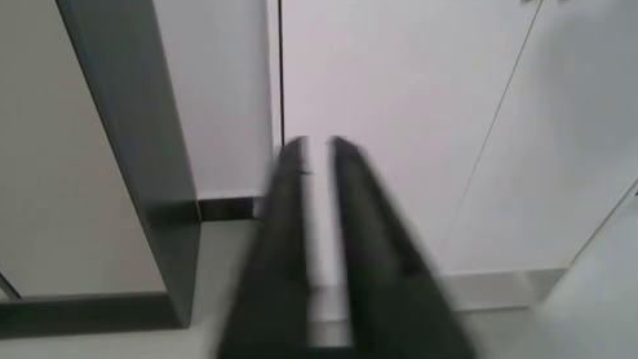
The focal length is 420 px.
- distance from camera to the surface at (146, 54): 555 mm.
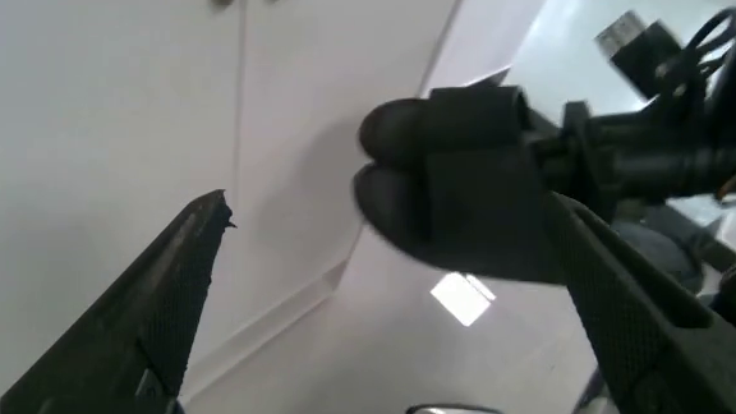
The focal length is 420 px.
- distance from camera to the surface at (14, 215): 196 mm.
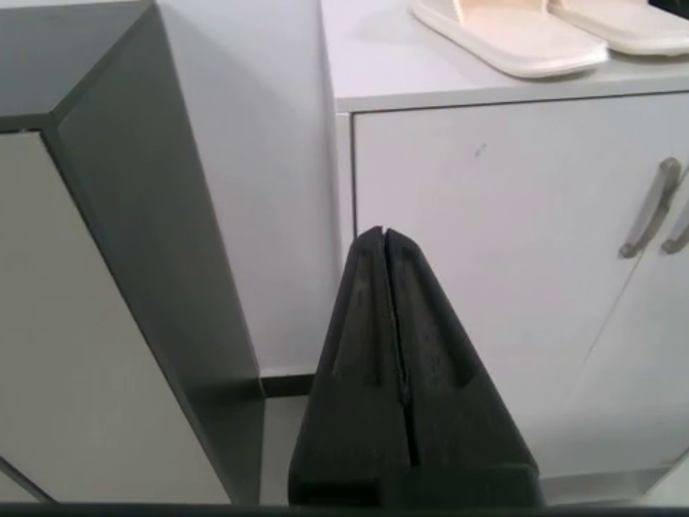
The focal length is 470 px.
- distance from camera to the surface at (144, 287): 408 mm.
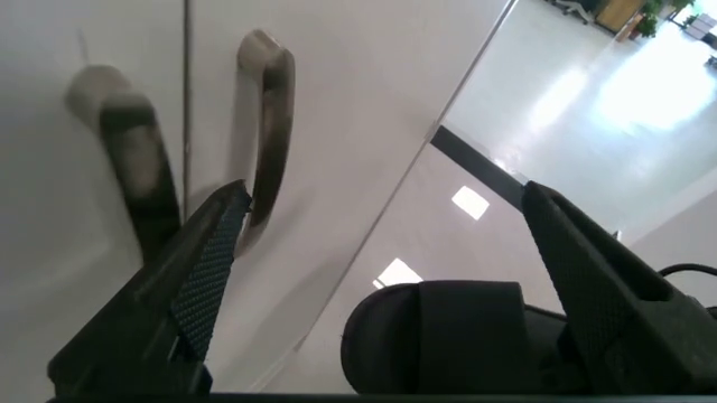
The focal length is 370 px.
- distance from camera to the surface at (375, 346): 263 mm.
